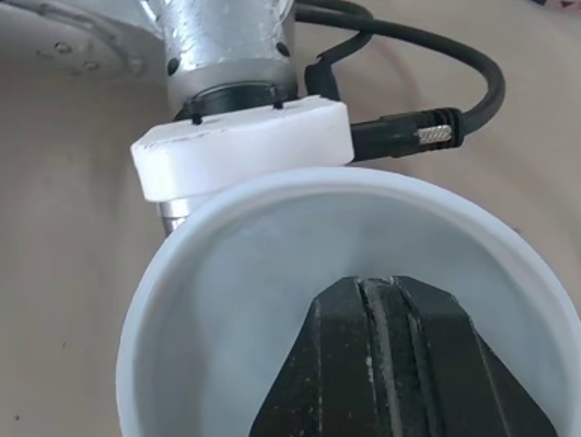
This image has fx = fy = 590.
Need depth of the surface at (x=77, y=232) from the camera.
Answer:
~9.0 in.
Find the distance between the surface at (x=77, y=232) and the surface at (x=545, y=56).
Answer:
~8.0 in.
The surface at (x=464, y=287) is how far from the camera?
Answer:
~3.7 in.
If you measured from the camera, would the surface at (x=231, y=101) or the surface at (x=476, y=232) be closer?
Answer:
The surface at (x=476, y=232).
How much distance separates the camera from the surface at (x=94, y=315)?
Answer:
~8.6 in.
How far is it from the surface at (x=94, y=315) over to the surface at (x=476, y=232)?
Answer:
~6.6 in.
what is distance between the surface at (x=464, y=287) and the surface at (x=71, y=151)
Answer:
~7.4 in.
